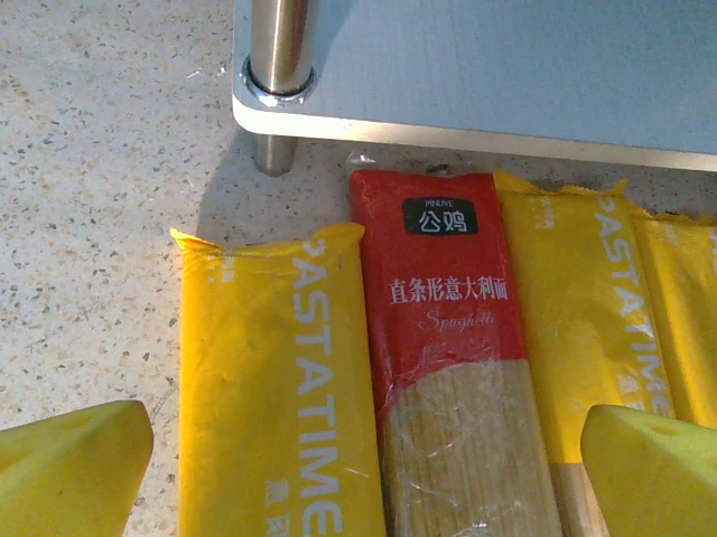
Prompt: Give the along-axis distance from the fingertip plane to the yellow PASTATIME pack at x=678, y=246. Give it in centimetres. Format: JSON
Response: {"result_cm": 17.2}

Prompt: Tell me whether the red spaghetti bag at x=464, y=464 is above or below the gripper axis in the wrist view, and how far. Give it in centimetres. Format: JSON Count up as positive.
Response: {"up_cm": -8.9}

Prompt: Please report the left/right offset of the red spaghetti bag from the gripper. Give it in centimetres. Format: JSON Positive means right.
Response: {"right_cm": 4.4}

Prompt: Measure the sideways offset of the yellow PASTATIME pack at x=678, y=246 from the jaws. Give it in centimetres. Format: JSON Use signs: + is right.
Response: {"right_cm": 18.7}

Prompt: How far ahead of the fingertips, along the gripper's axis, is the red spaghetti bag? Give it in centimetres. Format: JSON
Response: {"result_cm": 6.2}

